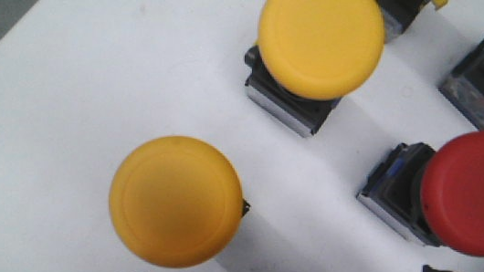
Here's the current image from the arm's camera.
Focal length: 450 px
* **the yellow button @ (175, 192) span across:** 38 mm
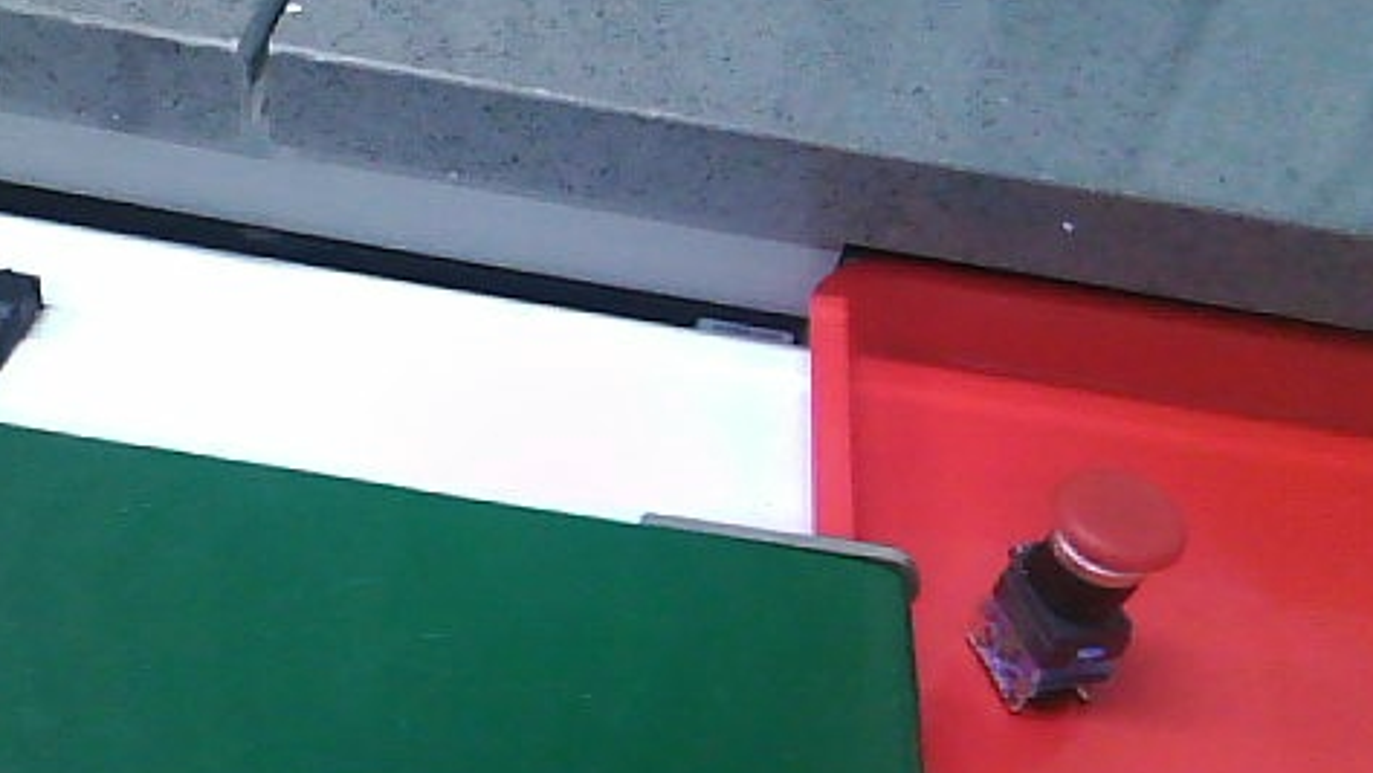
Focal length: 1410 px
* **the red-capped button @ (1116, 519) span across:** 35 mm
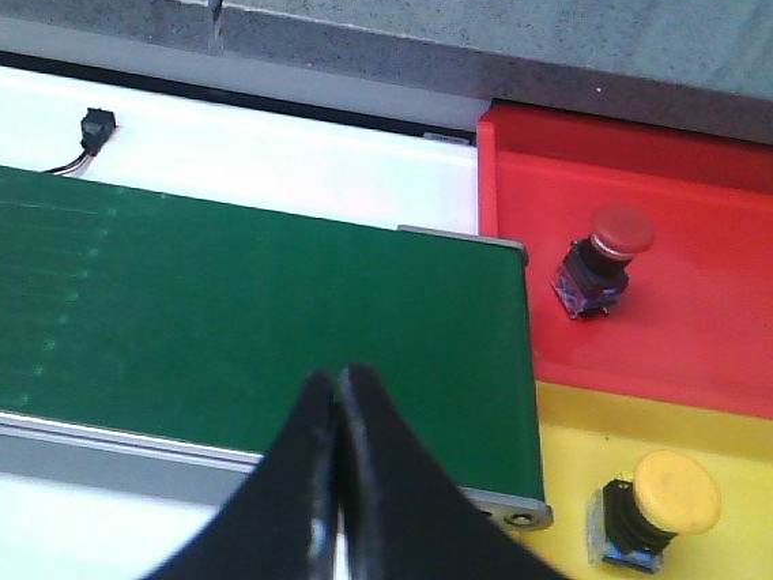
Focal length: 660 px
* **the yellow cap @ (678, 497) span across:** 36 mm
